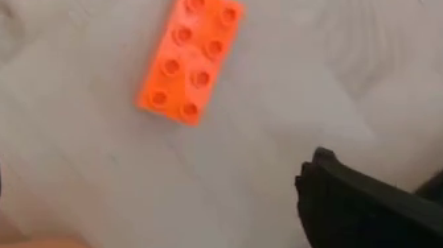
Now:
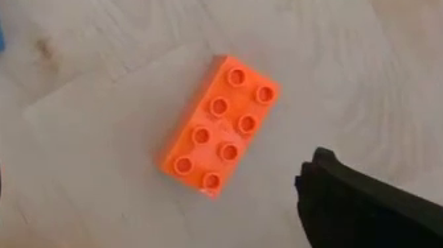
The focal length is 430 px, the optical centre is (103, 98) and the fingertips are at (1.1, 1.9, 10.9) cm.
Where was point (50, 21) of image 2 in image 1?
out of view
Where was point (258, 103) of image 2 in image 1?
[223, 26]
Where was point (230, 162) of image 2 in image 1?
[205, 89]
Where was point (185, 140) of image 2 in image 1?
[157, 73]
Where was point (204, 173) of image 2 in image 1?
[180, 103]
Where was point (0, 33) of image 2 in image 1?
out of view
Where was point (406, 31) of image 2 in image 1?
out of view
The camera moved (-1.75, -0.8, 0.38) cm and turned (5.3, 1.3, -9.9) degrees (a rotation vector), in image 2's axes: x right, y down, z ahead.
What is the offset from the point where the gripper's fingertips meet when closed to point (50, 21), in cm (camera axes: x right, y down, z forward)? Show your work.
Same point in image 1: out of view, so can't triangulate
Estimated depth ≈ 20.8 cm
Right of the camera = (x - centre x) · depth / focal length = (50 - 103) · 20.8 / 430 = -2.6 cm
Down from the camera = (y - centre y) · depth / focal length = (21 - 98) · 20.8 / 430 = -3.7 cm
From the fingertips = (right, down, depth) - fingertips = (-2.6, -3.7, 20.8) - (1.1, 1.9, 10.9) = (-3.7, -5.6, 9.9) cm
Between the fingers? no
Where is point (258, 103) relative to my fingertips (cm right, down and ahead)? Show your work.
Same point in image 1: (223, 26)
Lens distortion: small
With the camera's turn undone = (223, 26) rotated by (-5.3, -1.3, 9.9) degrees = (219, 87)
Shift in x = 219 - 258 = -39 px
Pixels from centre = 219 - 103 = 116 px
Depth = (focal length · move right - pixels from centre · move ahead) / shift = (430 · (-1.75) - 116 · 0.38) / (-39) = (-752.5 - 44.08) / (-39) = -796.58 / (-39) = 20.4 cm
Right of the camera = (x - centre x) · depth / focal length = (258 - 103) · 20.4 / 430 = 7.4 cm
Down from the camera = (y - centre y) · depth / focal length = (103 - 98) · 20.4 / 430 = 0.2 cm
From the fingertips = (right, down, depth) - fingertips = (7.4, 0.2, 20.4) - (1.1, 1.9, 10.9) = (6.3, -1.7, 9.5) cm
Between the fingers? no
